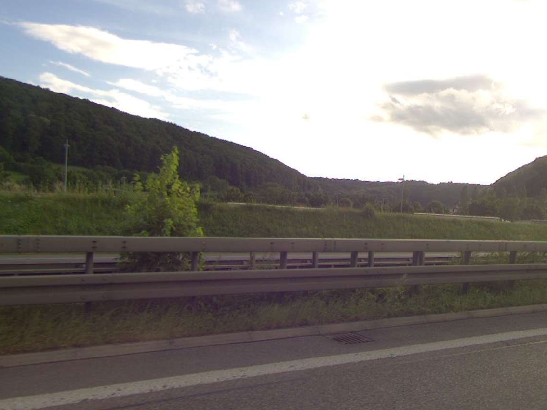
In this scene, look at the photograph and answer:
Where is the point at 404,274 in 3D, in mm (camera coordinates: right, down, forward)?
(2132, 1091, 7519)

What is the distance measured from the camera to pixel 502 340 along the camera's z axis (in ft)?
20.0

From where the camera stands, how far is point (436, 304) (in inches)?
301

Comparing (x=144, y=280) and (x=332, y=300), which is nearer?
(x=144, y=280)

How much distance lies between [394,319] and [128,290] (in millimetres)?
3871

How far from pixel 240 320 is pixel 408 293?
3297 mm

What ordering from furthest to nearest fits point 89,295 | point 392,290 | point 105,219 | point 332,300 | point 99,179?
point 99,179, point 105,219, point 392,290, point 332,300, point 89,295

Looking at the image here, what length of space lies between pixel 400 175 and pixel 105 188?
2946 centimetres

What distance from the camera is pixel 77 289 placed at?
18.5ft

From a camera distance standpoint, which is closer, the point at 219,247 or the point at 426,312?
the point at 219,247

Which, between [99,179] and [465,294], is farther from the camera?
[99,179]

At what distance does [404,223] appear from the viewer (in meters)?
35.8

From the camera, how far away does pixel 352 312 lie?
22.8 feet

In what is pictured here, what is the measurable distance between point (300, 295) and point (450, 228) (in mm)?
33160

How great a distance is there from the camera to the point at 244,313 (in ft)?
21.4

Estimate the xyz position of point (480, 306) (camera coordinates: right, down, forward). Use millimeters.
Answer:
(3636, 1717, 8002)

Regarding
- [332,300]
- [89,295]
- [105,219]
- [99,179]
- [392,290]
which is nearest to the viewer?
[89,295]

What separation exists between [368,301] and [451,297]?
1656 mm

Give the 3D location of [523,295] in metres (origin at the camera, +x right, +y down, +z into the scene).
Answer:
(4.87, 1.70, 8.81)

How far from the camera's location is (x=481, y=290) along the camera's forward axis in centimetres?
882

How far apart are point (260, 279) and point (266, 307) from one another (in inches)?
18.3

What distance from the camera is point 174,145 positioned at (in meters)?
7.53

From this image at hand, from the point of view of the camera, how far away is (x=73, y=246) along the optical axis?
575cm
